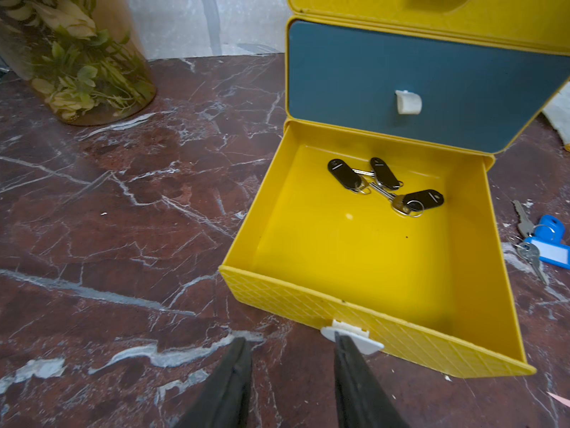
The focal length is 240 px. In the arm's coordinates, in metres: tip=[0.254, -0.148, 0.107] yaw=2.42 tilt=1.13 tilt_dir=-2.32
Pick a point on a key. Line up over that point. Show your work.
Key: at (524, 226)
Going straight down, the gripper lands at: (284, 377)
Gap right in the image ~ 0.256 m
Gap up in the image ~ 0.128 m
Image right, in the arm's axes = (cos(yaw), sin(yaw)) = (cos(2.42), sin(2.42)) = (-0.751, 0.661)
Image up, in the arm's axes = (-sin(yaw), cos(yaw)) = (-0.661, -0.751)
Move = gap right * image right + gap up * image up = 0.256 * (-0.751, 0.661) + 0.128 * (-0.661, -0.751) = (-0.277, 0.073) m
Goal = tip + move = (0.254, -0.148) + (-0.277, 0.073) = (-0.023, -0.075) m
Length of the move = sqrt((-0.277)**2 + 0.073**2) = 0.286 m
Lined up before moving (within 0.02 m)? 0.286 >= 0.02, so no
